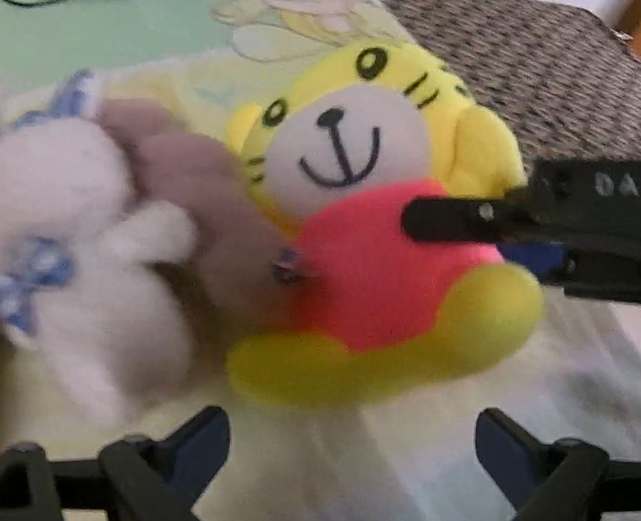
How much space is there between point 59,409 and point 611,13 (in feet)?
4.310

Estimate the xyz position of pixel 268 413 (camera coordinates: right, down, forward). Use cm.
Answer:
(-2.5, 7.0, 22.6)

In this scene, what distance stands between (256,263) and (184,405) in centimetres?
7.4

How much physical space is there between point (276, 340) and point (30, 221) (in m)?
0.112

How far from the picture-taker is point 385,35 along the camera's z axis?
41.5cm

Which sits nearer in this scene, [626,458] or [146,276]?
[146,276]

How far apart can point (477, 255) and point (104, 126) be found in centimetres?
17.6

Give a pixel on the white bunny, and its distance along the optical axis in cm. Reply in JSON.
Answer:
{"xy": [30, 249], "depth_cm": 15.7}

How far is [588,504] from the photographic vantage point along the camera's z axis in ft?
0.236

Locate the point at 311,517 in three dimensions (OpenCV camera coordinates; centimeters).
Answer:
(-0.5, 11.3, 20.3)

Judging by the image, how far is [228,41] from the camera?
36.7 cm

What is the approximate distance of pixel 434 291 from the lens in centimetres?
19.2

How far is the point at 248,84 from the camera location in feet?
1.128

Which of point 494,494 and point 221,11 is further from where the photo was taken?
point 221,11

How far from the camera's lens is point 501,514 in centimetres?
21.7

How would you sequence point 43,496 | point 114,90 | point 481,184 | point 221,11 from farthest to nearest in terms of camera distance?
1. point 221,11
2. point 114,90
3. point 481,184
4. point 43,496

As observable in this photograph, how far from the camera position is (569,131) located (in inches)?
24.71

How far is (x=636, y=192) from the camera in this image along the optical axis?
0.122 metres
